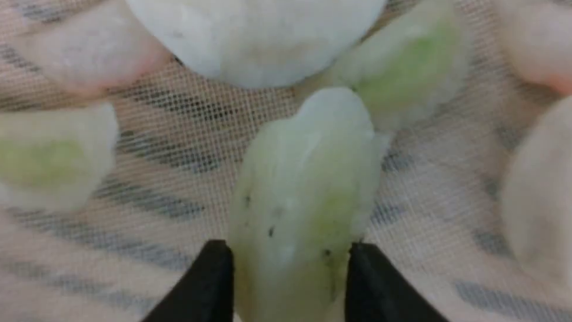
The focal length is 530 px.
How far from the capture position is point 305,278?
110 mm

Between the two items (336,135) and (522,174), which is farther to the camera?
(522,174)

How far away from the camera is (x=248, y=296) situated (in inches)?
4.31

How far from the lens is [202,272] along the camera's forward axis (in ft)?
0.32

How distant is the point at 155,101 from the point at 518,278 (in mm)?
101

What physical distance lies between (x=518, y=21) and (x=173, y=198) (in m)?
0.10

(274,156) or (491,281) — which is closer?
(274,156)

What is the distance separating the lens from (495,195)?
13.6 cm

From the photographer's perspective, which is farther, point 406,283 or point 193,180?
point 193,180

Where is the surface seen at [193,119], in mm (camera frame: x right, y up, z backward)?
(-24, 11, -135)

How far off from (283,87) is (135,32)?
0.04 m

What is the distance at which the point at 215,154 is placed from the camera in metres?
0.14

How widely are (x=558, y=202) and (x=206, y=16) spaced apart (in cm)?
9.7

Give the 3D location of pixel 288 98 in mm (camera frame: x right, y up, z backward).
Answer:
(1, 16, -133)

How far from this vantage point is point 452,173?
0.445ft

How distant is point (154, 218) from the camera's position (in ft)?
0.44

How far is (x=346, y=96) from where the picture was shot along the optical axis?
4.69 inches
